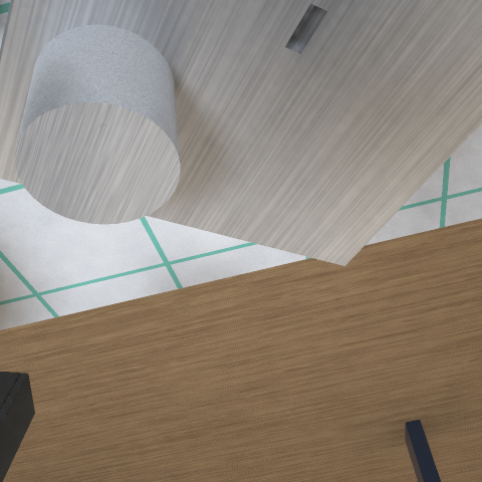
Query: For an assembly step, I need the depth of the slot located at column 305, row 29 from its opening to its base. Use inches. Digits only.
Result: 0.3
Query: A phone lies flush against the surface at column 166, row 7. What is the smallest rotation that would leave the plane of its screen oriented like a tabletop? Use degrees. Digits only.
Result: 0
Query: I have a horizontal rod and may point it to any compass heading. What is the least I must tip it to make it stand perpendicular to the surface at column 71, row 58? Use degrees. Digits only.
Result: 0
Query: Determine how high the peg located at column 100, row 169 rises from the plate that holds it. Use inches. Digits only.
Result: 1.0
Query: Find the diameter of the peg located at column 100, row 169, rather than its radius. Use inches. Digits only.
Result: 1.1
